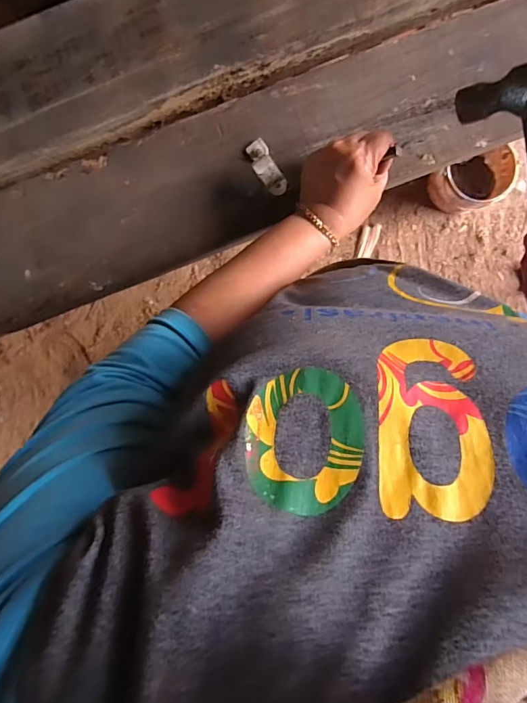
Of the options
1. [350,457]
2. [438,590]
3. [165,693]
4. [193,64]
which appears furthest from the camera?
[193,64]

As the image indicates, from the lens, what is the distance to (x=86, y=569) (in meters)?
0.169

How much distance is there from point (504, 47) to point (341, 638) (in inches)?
20.91

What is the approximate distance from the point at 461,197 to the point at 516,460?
3.284ft

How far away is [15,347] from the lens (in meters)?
1.326

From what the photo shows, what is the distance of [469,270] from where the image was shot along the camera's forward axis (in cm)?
118.7

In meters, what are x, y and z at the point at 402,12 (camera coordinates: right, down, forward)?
(0.152, -0.369, 0.421)

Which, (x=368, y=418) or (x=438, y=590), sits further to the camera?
(x=368, y=418)

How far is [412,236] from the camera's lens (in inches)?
47.09

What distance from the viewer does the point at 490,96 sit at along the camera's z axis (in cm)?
31.8

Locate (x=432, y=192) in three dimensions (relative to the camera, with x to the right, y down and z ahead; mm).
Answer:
(468, -440, 1122)

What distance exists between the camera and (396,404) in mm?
204

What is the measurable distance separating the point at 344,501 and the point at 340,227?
0.279 m

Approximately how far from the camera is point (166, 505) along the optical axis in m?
0.189

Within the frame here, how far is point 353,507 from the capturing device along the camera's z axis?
0.596 ft

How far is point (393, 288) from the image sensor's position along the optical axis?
0.319 m

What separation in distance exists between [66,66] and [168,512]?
0.487 meters

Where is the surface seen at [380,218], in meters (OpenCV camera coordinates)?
(0.339, -0.385, 1.190)

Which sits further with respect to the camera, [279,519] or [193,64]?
[193,64]

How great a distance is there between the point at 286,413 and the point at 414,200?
1.151 m

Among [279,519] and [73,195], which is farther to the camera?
[73,195]

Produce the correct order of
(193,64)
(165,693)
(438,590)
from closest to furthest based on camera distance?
(165,693), (438,590), (193,64)

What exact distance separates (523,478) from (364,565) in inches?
3.14
